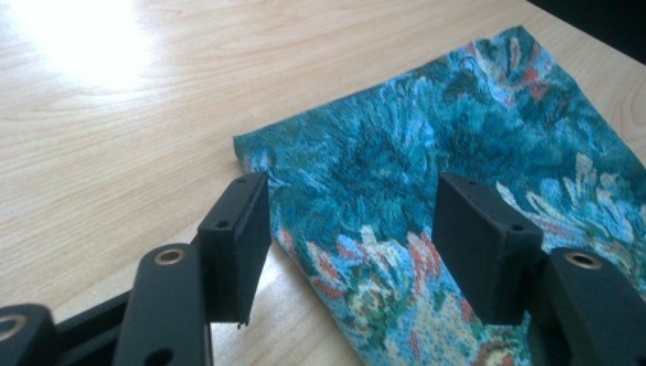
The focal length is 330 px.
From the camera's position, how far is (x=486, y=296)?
74mm

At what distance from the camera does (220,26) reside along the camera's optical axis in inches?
9.21

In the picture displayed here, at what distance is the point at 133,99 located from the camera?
182 mm

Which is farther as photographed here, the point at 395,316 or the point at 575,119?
the point at 575,119

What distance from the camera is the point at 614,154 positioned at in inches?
6.59

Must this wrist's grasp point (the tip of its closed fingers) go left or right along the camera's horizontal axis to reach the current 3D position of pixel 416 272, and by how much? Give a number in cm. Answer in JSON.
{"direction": "right", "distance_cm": 2.8}

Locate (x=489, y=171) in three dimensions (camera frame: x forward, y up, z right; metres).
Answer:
(0.174, 0.006, 0.090)

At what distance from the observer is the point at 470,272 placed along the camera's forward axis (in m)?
0.081

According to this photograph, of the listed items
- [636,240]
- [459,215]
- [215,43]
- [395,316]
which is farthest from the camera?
[215,43]

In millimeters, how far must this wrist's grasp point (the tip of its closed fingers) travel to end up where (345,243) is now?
31

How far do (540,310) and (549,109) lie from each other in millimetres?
150

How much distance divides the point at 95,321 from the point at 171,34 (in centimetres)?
21.0

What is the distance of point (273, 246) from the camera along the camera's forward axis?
0.483 ft

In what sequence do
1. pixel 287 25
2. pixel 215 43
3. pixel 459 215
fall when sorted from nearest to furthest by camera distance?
pixel 459 215, pixel 215 43, pixel 287 25

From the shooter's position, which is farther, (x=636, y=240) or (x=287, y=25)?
(x=287, y=25)

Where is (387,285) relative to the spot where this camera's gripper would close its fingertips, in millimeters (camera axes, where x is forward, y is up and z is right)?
(16, -34, 15)

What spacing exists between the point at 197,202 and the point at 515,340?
0.137m

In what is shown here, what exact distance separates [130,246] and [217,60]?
13.1 centimetres

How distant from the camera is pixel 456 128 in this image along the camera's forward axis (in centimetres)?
17.7

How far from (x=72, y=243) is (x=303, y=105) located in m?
0.134

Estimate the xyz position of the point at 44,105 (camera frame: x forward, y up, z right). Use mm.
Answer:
(170, 40, -144)

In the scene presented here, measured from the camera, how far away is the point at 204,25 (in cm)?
23.2

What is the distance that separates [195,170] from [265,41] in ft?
0.387

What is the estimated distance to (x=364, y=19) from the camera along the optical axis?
0.272 m

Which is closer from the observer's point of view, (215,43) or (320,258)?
(320,258)

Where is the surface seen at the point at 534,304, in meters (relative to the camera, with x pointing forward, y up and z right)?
(0.067, -0.025, 0.044)

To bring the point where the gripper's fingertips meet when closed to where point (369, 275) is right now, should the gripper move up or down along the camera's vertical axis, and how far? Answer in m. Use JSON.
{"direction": "down", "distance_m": 0.030}
